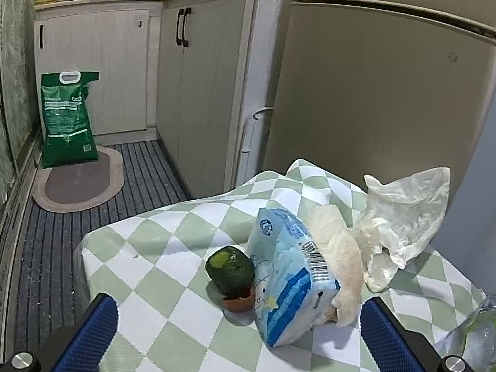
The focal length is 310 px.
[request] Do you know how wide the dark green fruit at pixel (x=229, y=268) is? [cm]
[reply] 2.7 cm
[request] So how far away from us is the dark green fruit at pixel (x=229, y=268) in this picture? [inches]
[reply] 7.2 in
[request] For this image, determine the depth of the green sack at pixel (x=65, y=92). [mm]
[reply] 1094 mm
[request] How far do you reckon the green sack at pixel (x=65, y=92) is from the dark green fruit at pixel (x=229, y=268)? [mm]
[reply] 1295 mm
